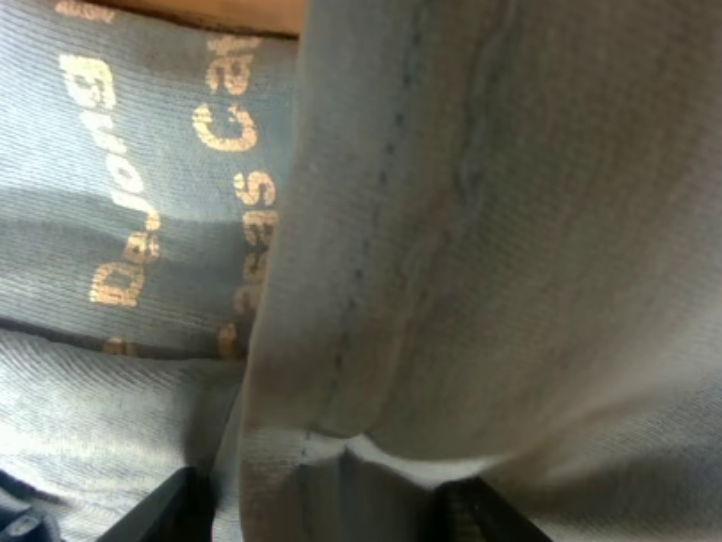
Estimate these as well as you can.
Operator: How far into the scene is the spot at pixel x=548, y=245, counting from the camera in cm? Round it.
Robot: Roughly 7 centimetres.
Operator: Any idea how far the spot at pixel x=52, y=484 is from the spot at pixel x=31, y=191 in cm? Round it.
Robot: Estimated: 5 centimetres.
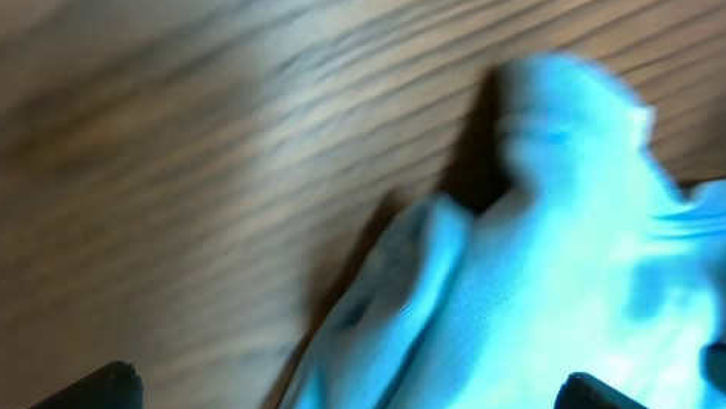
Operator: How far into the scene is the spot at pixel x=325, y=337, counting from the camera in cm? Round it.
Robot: Roughly 16 centimetres.
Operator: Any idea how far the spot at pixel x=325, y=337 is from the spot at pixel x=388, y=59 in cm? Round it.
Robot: Estimated: 9 centimetres.
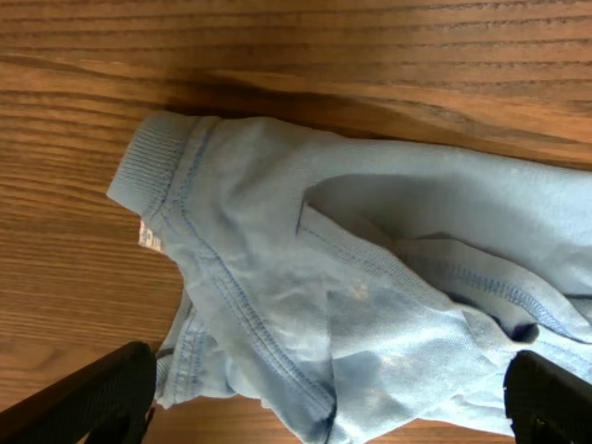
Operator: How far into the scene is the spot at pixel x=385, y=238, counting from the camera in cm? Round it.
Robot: Roughly 17 centimetres.
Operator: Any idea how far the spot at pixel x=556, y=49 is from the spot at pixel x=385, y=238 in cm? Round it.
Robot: Estimated: 9 centimetres.
